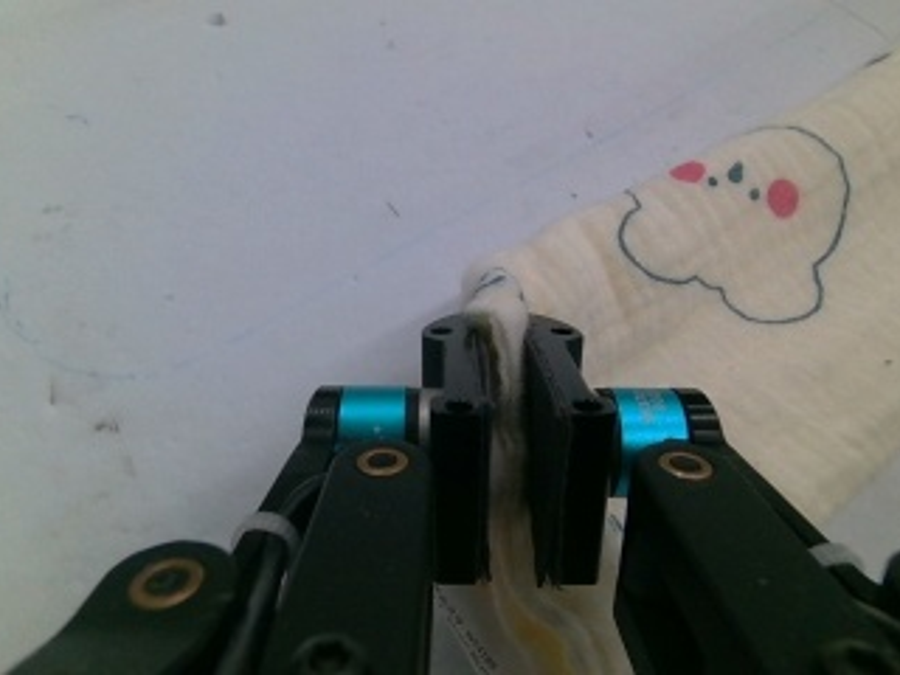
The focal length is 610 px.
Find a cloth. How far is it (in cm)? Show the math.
Position in the image: (797, 279)
Edge pixels: (667, 173), (844, 500)
Apparent span = √((844 − 667)² + (500 − 173)²) = 372 px
True span ≈ 8.6 cm
Distance from the camera = focal length × true span / apparent span = 610 × 8.6 / 372 = 14.1 cm
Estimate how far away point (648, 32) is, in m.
0.210
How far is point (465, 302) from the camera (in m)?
0.140
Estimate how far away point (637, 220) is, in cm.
14.2
